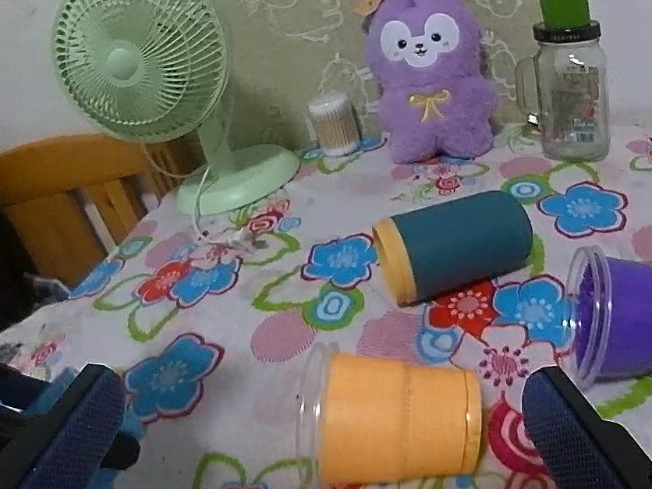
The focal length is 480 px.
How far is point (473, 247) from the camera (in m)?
0.318
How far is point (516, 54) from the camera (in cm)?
54.4
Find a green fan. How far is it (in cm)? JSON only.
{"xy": [147, 74], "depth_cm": 46.0}
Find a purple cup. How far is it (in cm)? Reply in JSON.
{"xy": [643, 316], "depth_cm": 19.5}
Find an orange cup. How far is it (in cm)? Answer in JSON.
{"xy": [393, 429], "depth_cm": 19.4}
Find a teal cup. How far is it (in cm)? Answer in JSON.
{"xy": [451, 246], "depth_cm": 31.7}
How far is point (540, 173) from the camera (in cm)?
45.1
